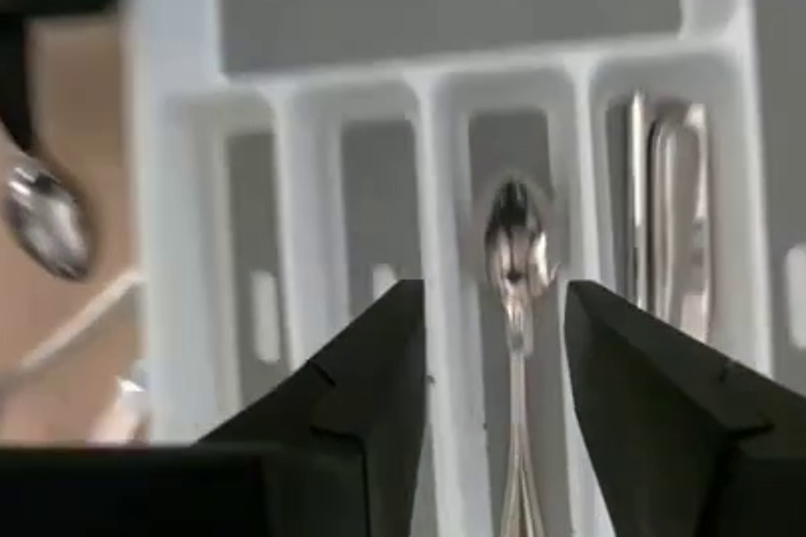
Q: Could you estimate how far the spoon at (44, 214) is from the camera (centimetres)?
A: ~32.6 cm
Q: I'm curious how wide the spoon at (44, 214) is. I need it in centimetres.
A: ~3.9 cm
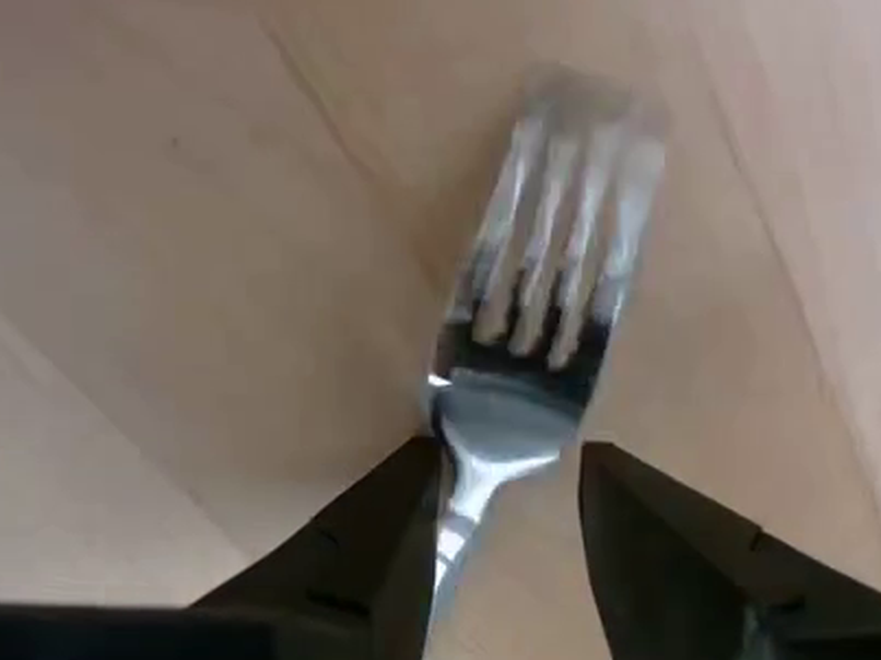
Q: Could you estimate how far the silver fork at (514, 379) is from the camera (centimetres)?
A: ~10.4 cm
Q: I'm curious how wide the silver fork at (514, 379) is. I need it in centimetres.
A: ~2.5 cm
